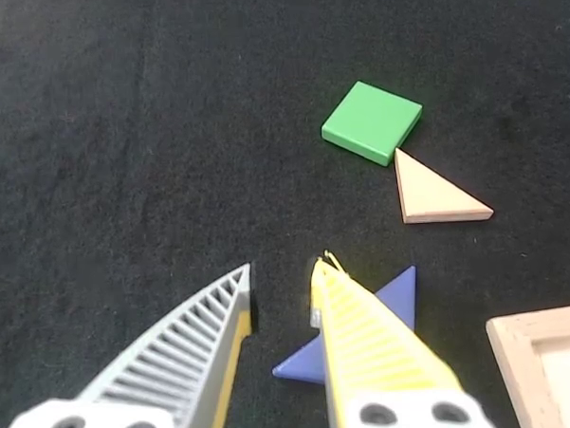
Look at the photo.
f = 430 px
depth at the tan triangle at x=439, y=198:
7.1 in
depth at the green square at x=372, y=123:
7.9 in
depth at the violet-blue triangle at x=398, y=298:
6.2 in
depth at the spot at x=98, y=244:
7.6 in
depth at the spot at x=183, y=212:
7.7 in
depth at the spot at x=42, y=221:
7.9 in
